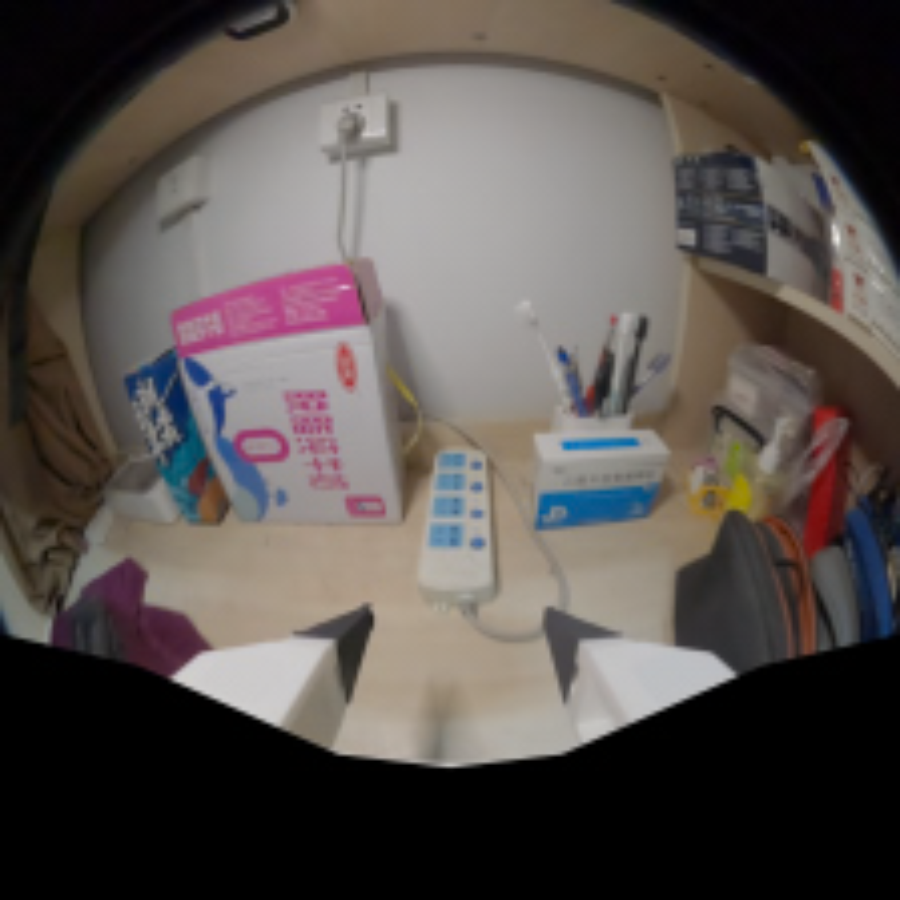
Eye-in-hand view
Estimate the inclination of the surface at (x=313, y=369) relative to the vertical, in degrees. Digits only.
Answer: 2
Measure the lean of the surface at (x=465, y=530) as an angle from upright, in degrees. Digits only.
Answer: 87
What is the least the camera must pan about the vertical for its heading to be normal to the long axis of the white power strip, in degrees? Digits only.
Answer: 88
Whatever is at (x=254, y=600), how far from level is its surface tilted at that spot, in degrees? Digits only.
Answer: 0
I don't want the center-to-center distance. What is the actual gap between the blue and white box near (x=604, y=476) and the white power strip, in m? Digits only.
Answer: 0.046
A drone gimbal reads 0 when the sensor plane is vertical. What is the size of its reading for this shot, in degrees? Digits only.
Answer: 33
